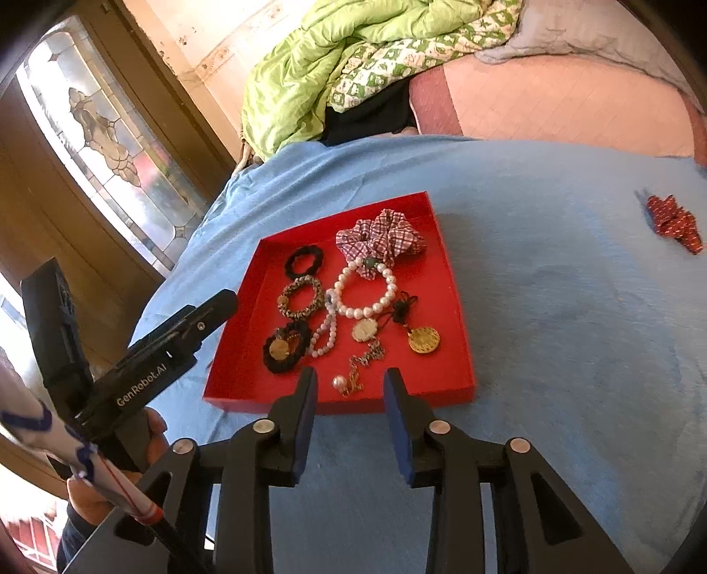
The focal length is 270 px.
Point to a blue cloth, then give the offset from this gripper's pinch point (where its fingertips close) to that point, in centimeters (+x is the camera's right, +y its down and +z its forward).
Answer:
(552,309), offset (17.1, -3.2, 5.3)

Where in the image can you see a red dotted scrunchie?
(674, 223)

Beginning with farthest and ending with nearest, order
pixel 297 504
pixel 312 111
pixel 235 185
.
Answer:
pixel 235 185 > pixel 312 111 > pixel 297 504

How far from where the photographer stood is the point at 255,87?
21.43 inches

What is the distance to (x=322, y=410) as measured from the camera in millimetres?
198

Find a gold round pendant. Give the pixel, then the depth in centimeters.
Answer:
[423,340], 21.3 centimeters

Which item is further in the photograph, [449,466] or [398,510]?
[398,510]

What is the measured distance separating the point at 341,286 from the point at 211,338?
0.636 ft

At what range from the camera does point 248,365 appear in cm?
27.3

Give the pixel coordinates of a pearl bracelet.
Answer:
[366,289]

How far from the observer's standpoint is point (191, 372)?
30.5 centimetres

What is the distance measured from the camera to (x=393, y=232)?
26.0 cm

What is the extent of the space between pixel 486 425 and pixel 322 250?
0.276 metres

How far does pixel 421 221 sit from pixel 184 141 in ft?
3.508

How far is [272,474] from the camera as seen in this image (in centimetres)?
6.4

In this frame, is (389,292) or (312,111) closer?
(389,292)

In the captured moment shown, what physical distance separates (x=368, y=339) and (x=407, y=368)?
4.6 centimetres

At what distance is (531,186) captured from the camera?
0.277 metres

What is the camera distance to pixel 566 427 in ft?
0.409

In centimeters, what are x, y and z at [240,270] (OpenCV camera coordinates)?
(-17.2, -5.2, 40.3)

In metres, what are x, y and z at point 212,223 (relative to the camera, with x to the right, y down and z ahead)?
(-0.332, -0.196, 0.581)

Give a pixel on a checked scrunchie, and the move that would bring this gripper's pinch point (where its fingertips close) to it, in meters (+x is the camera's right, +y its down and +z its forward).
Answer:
[379, 238], offset (0.030, -0.102, 0.137)
